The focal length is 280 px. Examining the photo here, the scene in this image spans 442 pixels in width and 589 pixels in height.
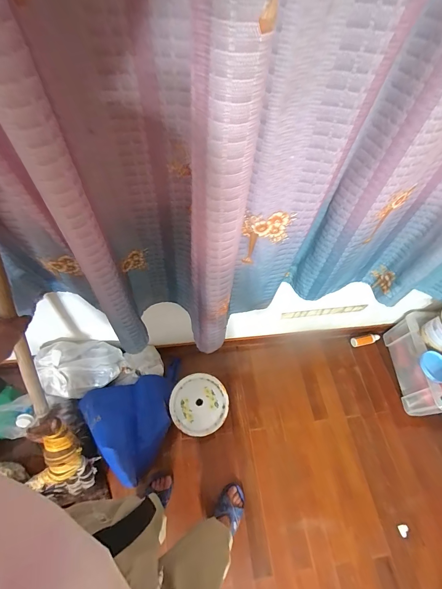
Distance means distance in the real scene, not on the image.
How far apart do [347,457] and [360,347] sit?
48.2cm

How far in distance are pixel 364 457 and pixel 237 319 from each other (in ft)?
2.465

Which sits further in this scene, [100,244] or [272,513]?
[272,513]

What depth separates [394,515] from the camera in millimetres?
1032

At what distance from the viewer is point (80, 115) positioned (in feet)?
1.195

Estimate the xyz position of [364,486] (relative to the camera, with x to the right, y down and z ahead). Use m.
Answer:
(0.537, 0.722, 1.034)

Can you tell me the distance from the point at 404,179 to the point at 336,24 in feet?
0.907

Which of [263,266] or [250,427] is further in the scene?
[250,427]

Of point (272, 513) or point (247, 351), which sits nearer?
point (272, 513)

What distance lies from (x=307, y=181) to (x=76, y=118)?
1.099 ft

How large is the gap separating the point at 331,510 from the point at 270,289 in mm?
903

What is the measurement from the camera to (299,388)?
123.1 cm

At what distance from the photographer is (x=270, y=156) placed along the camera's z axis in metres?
0.381

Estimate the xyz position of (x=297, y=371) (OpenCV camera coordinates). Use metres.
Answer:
(0.355, 0.355, 1.274)

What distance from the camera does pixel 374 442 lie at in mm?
1130

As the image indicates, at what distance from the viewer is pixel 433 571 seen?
95.2cm

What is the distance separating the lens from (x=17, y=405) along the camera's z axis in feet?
3.039

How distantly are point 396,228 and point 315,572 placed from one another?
3.763 ft

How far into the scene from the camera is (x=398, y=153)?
0.413m

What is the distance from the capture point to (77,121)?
0.371 meters

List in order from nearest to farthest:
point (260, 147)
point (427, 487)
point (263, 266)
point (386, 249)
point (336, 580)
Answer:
point (260, 147) < point (263, 266) < point (386, 249) < point (336, 580) < point (427, 487)

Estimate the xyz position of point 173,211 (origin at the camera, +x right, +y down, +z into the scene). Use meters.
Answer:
(-0.090, -0.159, 0.526)

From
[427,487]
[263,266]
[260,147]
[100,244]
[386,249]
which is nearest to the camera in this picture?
[260,147]
